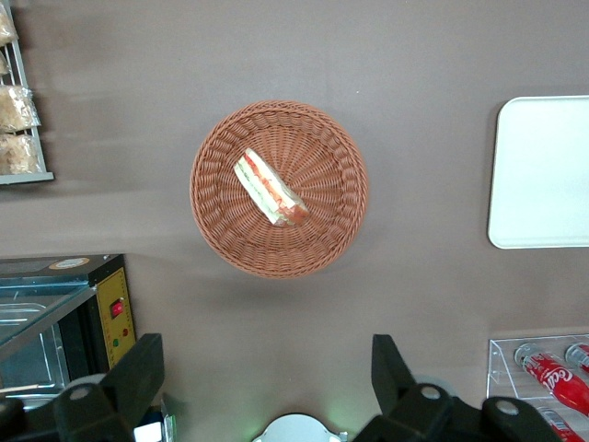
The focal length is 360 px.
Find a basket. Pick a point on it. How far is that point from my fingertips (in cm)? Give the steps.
Where the fingertips would meet: at (270, 340), depth: about 16.3 cm
Basket: at (322, 235), depth: about 64.0 cm
Forward = object depth - fingertip depth = 64.0 - 16.3 = 47.7 cm
Right of the fingertips: about 5.8 cm
Down from the fingertips: about -3.5 cm
Straight-line distance = sqrt(forward^2 + right^2 + down^2) = sqrt(47.7^2 + 5.8^2 + (-3.5)^2) = 48.2 cm
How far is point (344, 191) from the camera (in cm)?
62.0
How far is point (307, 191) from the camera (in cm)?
63.0
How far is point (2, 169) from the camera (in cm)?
60.1
